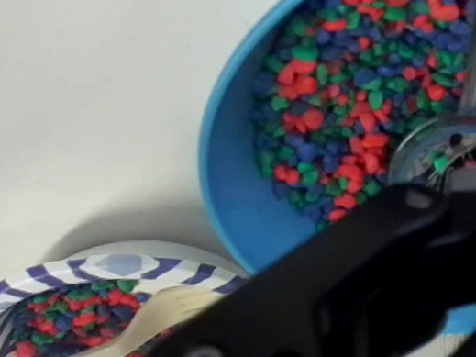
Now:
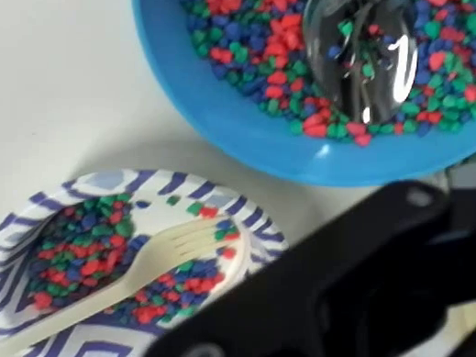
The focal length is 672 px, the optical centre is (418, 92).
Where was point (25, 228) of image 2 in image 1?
[16, 299]
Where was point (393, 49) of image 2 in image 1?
out of view
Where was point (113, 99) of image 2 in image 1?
[140, 162]
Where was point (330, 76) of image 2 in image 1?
hidden
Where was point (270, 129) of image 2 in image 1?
hidden
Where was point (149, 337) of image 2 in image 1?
out of view
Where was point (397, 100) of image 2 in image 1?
out of view
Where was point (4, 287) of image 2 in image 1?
out of view
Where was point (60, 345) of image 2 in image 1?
out of view
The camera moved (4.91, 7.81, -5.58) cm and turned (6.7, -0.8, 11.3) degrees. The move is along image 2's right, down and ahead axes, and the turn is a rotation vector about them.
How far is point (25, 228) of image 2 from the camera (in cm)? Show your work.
Same point in image 1: (16, 299)
Lens distortion: small
With the camera's turn undone = (16, 299) rotated by (-6.7, 0.8, -11.3) degrees = (67, 465)
Shift in y = 465 − 228 = 237 px
Pixels from centre = 465 − 92 = 373 px
Depth = (focal length × move down − pixels from centre × move ahead) ÷ shift = (672 × 7.81 − 373 × (-5.58)) ÷ 237 = (5248.32 − (-2081.34)) ÷ 237 = 7329.66 ÷ 237 = 30.9 cm
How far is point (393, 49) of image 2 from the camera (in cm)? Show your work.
Same point in image 1: out of view, so can't triangulate
Estimated depth ≈ 28.9 cm
